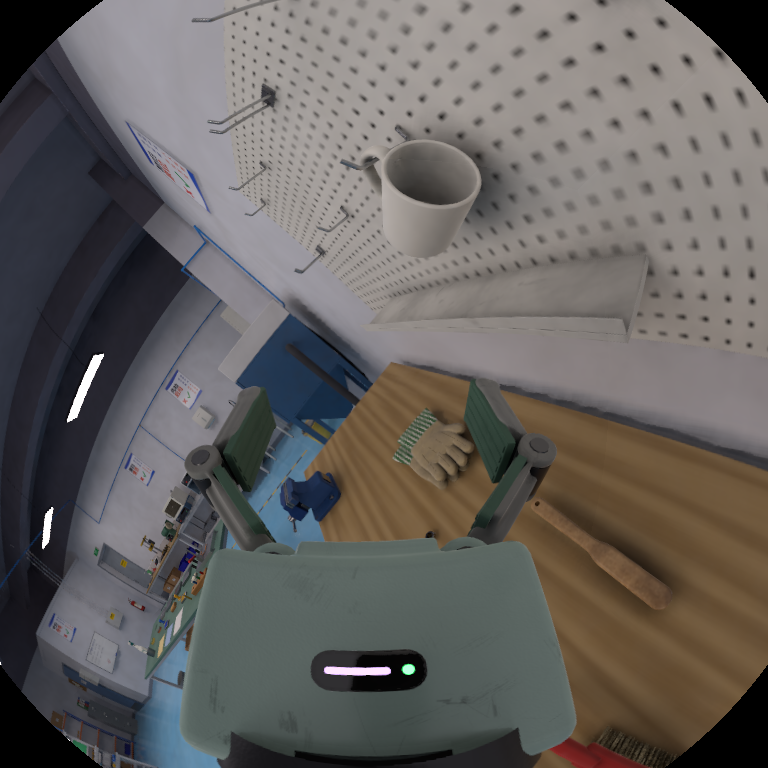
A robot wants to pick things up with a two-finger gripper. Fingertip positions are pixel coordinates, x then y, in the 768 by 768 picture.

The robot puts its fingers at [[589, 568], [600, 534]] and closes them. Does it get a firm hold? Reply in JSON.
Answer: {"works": true}

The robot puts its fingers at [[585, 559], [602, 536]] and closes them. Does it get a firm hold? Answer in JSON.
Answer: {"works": true}

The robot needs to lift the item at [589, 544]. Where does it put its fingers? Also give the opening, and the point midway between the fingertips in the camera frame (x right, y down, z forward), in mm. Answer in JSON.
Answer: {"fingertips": [[587, 566], [610, 537]], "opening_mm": 49, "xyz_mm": [291, 228, 263]}

